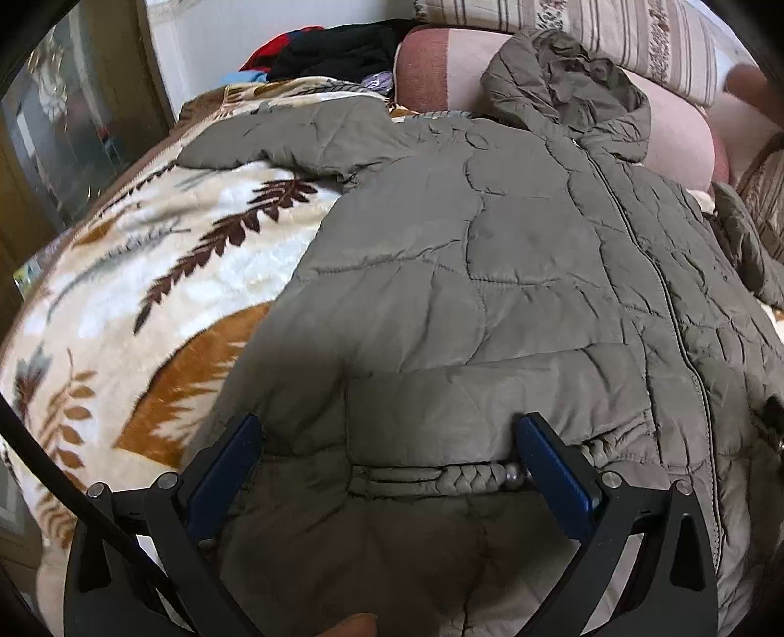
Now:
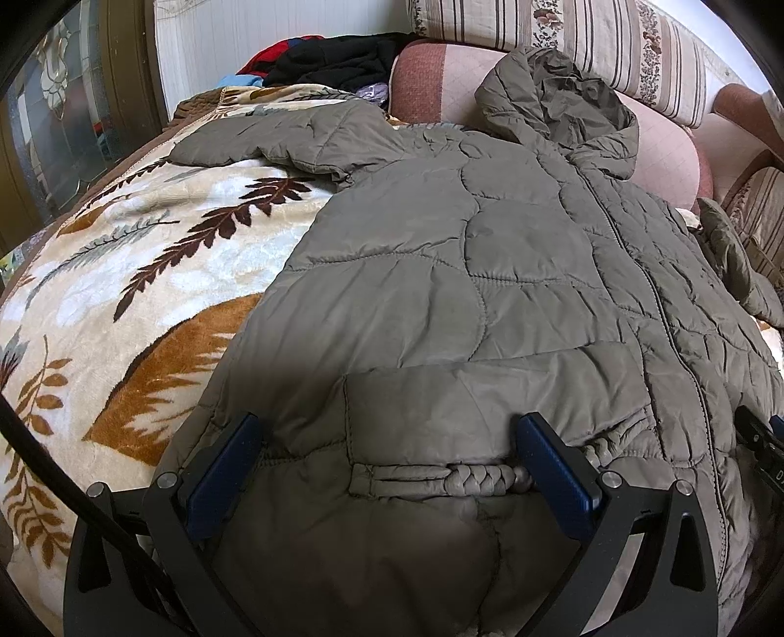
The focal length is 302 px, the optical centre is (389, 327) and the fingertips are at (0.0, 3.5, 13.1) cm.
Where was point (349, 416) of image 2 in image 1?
[349, 420]
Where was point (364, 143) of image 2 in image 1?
[367, 142]
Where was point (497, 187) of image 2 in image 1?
[502, 181]
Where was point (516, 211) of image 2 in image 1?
[520, 208]
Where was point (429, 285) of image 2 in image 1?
[429, 291]
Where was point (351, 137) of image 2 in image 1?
[353, 137]
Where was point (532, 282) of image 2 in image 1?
[534, 284]
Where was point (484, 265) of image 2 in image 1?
[485, 268]
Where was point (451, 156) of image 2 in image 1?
[455, 149]
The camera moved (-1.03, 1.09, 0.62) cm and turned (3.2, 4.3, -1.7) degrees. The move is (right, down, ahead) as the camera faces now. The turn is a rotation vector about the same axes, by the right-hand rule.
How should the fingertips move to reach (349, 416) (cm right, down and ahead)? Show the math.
In image 1: (349, 420)
Lens distortion: small
With the camera's turn undone = (349, 420) rotated by (-3.2, -4.3, 1.7) degrees = (322, 439)
Parallax in x = 322 - 349 = -27 px
Pixels from centre = 322 - 389 = -67 px
Depth = (focal length · move right - pixels from centre · move ahead) / parallax = (302 · (-1.03) - (-67) · 0.62) / (-27) = (-311.06 - (-41.54)) / (-27) = -269.52 / (-27) = 10.0 cm
Right of the camera ≈ -1.4 cm
Down from the camera ≈ 3.1 cm
Offset = (right, down, depth) - fingertips = (-1.4, 3.1, 10.0) - (0.0, 3.5, 13.1) = (-1.4, -0.4, -3.1) cm
Between the fingers? maybe
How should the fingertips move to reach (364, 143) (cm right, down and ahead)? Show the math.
In image 1: (367, 142)
Lens distortion: large, but it has little effect on this depth
With the camera's turn undone = (367, 142) rotated by (-3.2, -4.3, 1.7) degrees = (350, 162)
Parallax in y = 162 - 143 = 19 px
Pixels from centre = 162 - 327 = -165 px
Depth = (focal length · move down - pixels from centre · move ahead) / parallax = (302 · 1.09 - (-165) · 0.62) / 19 = (329.18 - (-102.3)) / 19 = 431.48 / 19 = 22.7 cm
Right of the camera ≈ -2.2 cm
Down from the camera ≈ -16.0 cm
Offset = (right, down, depth) - fingertips = (-2.2, -16.0, 22.7) - (0.0, 3.5, 13.1) = (-2.2, -19.5, 9.6) cm
Between the fingers? no
